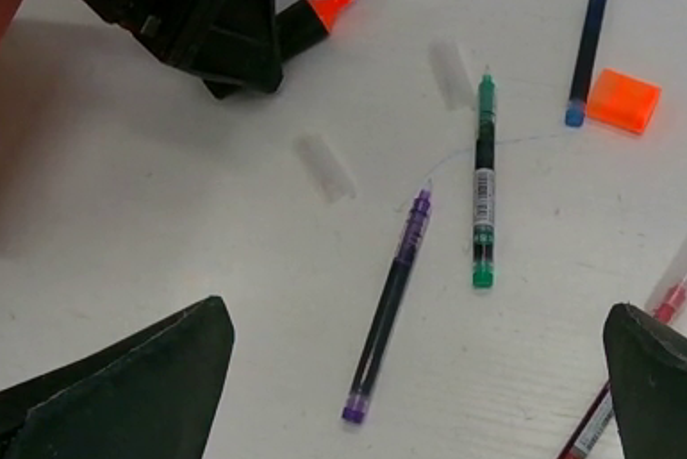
- Hey, how wide's the orange cap located at (625, 102)?
- 1.3 in
- Camera distance of the purple pen?
- 12.1 in
